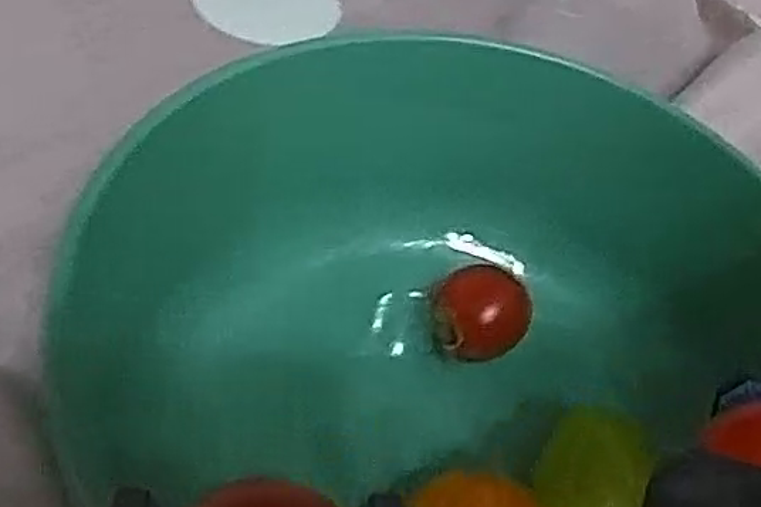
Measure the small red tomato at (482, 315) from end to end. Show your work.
True size ≈ 2.9 cm
Edge pixels: (482, 263), (482, 360)
Size in the image = 360 − 263 = 97 px
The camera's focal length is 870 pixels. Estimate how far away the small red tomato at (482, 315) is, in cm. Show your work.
Distance = focal length × true size / size in the image = 870 × 2.9 / 97 = 26.0 cm
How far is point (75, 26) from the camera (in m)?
0.365
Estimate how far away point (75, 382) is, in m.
0.174
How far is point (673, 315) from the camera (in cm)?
25.9
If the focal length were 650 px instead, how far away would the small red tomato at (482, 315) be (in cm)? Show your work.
Distance = focal length × true size / size in the image = 650 × 2.9 / 97 = 19.4 cm
